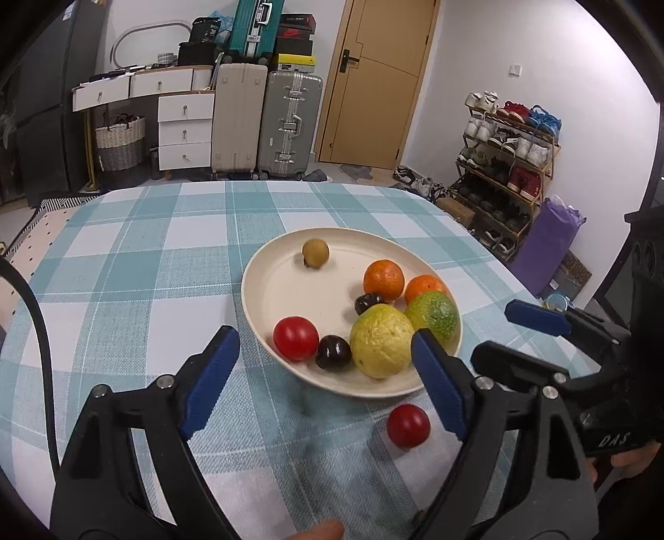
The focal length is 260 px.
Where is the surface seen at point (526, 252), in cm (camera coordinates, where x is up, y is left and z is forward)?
(4.1, -118.1, 115.6)

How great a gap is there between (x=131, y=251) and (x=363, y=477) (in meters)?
0.302

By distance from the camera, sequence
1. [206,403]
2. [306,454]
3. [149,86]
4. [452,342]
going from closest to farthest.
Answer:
[206,403], [306,454], [452,342], [149,86]

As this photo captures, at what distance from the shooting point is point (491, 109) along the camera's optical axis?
45.61 inches

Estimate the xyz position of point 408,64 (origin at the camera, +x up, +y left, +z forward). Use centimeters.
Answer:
(179.8, -77.0, 174.5)

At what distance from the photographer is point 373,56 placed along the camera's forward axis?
1637 millimetres

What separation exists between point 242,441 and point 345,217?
322 mm

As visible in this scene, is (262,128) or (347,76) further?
(347,76)

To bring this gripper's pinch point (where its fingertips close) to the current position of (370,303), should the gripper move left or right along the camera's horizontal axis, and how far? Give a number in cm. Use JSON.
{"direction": "right", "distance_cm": 3.8}

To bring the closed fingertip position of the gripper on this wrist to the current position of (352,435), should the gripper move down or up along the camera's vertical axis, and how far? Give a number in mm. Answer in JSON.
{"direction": "down", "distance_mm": 80}

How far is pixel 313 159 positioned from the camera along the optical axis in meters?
2.132

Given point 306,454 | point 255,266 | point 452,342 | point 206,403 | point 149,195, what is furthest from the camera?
point 149,195

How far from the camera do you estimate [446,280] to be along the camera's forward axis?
0.982 feet

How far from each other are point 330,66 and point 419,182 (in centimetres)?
120.3

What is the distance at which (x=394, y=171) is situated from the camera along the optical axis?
2.200 meters

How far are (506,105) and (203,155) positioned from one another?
1965mm

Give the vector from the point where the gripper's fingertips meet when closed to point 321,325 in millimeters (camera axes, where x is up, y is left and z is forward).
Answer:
(-19, 3, 76)

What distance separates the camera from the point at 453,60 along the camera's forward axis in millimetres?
1527

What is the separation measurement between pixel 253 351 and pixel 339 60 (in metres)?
2.209

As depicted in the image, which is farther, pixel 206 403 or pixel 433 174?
pixel 433 174

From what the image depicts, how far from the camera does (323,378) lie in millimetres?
159

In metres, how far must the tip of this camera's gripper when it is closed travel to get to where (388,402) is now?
0.089

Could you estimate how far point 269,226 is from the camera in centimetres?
31.9

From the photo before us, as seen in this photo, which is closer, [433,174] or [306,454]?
[306,454]

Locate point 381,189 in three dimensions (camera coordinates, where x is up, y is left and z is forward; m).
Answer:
(0.149, -0.120, 0.519)

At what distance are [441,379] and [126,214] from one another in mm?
396

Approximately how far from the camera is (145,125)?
1140 mm
